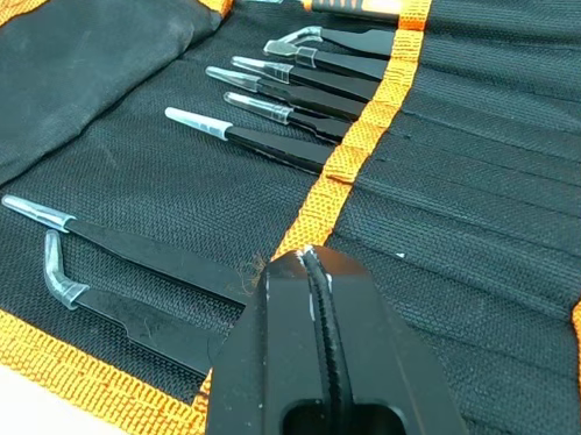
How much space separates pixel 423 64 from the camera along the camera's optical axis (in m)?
0.175

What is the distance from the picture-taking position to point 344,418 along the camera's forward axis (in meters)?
0.058

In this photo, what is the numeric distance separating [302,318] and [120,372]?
4.9 cm

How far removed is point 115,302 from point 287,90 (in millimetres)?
100

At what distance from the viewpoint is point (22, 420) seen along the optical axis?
0.280 ft

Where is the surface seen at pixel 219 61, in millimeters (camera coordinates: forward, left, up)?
(188, 29, 64)

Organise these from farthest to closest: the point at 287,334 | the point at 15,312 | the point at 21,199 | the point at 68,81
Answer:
the point at 68,81 → the point at 21,199 → the point at 15,312 → the point at 287,334

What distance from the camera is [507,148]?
0.485 feet

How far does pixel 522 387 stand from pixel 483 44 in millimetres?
129

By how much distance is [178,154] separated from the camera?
0.147m

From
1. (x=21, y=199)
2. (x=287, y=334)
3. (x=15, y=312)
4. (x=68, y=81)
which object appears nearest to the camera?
(x=287, y=334)

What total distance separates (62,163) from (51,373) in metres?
0.073

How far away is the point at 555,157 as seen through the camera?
5.69 inches

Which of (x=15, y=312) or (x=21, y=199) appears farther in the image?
(x=21, y=199)

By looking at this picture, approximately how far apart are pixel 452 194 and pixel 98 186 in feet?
0.337

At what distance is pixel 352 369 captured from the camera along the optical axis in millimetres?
61

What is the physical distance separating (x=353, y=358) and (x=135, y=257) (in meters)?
0.070

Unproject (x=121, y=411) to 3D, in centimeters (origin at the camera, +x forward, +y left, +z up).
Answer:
(8.9, 3.4, -3.9)

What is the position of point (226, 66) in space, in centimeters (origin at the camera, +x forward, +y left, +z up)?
(18.5, 2.6, 6.1)

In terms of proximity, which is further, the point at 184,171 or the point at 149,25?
the point at 149,25

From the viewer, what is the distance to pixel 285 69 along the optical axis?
0.576 feet

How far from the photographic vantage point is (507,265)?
11.3 centimetres

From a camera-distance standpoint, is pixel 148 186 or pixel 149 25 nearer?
pixel 148 186
